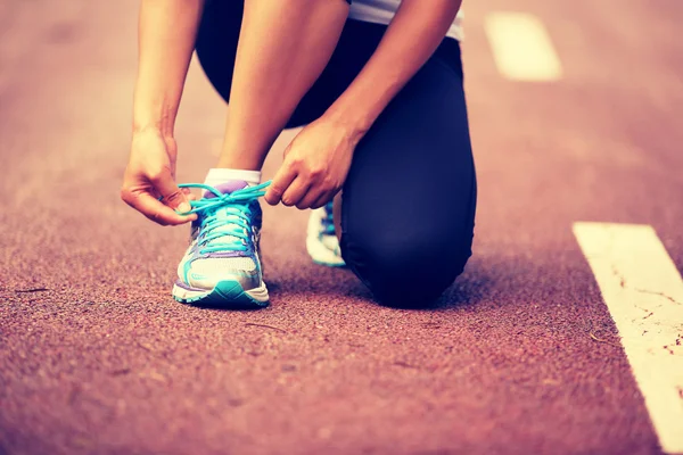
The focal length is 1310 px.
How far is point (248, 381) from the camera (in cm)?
129.3
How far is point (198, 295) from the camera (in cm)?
147.8
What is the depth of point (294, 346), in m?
1.386
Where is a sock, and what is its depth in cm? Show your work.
Pixel: (231, 174)
Edge pixels: (206, 176), (260, 176)
Apparent size = 260 - 206 = 54 px
Physical size: about 6.3 cm
Depth = focal length * physical size / apparent size = 1310 * 6.3 / 54 = 152.8 cm
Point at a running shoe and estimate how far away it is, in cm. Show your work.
Pixel: (224, 249)
Edge pixels: (217, 306), (233, 180)
Apparent size = sqrt((233 - 217)^2 + (306 - 180)^2) = 127 px
Physical size: about 14.6 cm
Depth = focal length * physical size / apparent size = 1310 * 14.6 / 127 = 150.6 cm
